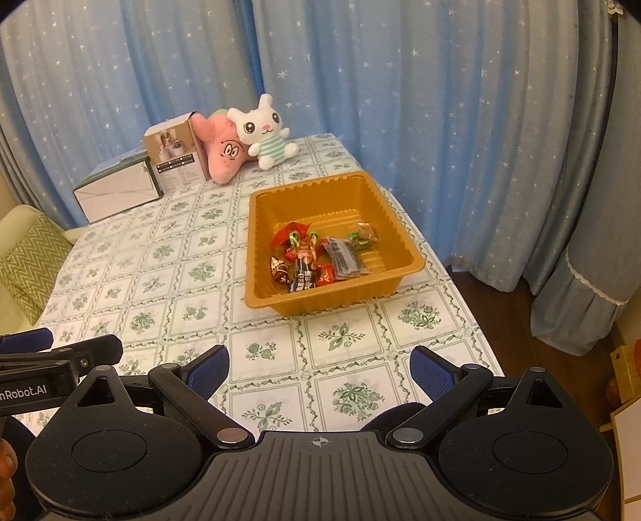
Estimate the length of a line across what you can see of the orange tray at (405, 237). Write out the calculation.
True size ~ 21.6 cm
Edges: (246, 259), (405, 228)
Size in pixels = sqrt((405 - 246)**2 + (259 - 228)**2) = 162 px
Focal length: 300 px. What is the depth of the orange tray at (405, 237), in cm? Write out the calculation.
Depth = focal length * true size / size in pixels = 300 * 21.6 / 162 = 40.0 cm
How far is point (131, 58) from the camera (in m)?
0.69
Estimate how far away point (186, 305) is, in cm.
43.1
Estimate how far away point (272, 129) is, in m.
0.67
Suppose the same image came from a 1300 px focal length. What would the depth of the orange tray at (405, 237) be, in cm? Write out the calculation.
Depth = focal length * true size / size in pixels = 1300 * 21.6 / 162 = 173.3 cm
